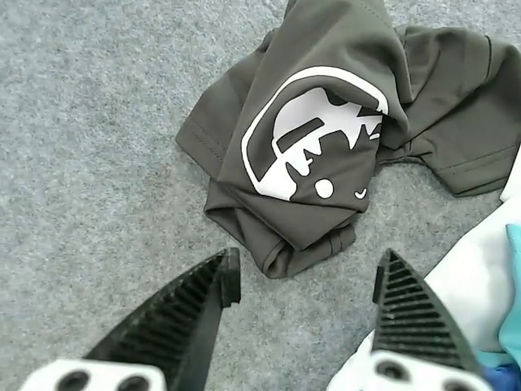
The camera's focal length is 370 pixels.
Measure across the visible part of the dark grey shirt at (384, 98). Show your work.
True span ≈ 20.2 cm
Opposite edges: (207, 173), (511, 45)
Span in the image = sqrt((511 - 207)^2 + (173 - 45)^2) = 330 px
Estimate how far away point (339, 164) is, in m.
0.207
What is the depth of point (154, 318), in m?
0.093
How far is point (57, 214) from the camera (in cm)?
22.9
